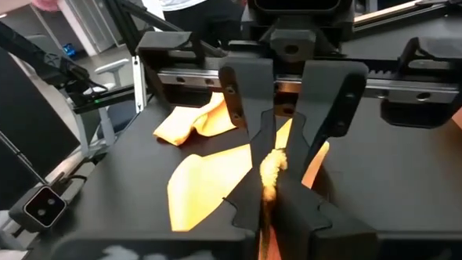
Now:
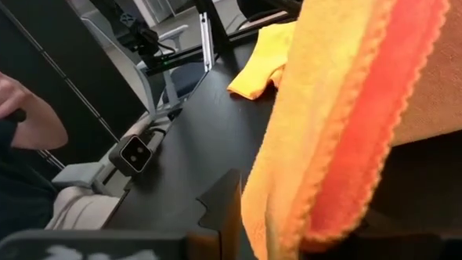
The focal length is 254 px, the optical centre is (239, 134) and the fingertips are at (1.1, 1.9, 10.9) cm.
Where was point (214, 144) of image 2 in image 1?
[136, 191]
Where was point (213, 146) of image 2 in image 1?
[135, 194]
